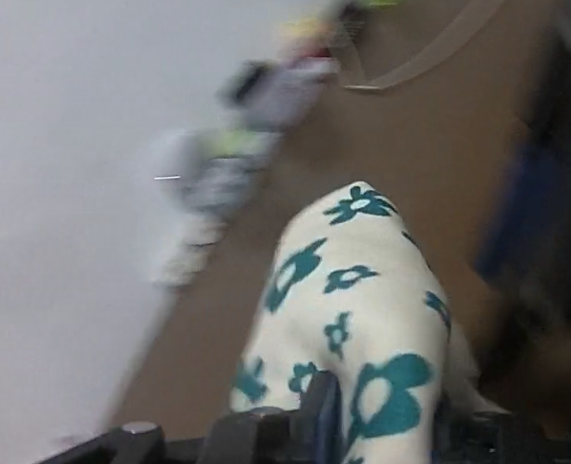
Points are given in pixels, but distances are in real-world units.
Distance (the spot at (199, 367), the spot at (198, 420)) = 0.072 m
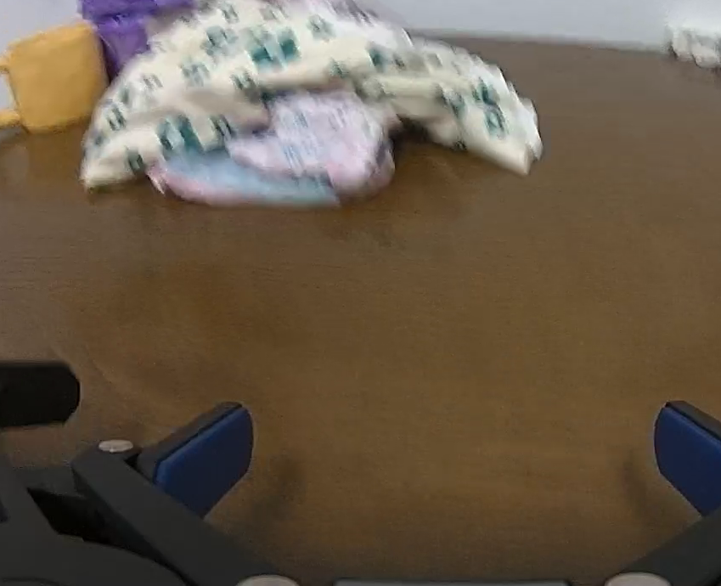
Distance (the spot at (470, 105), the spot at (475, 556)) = 0.276 m
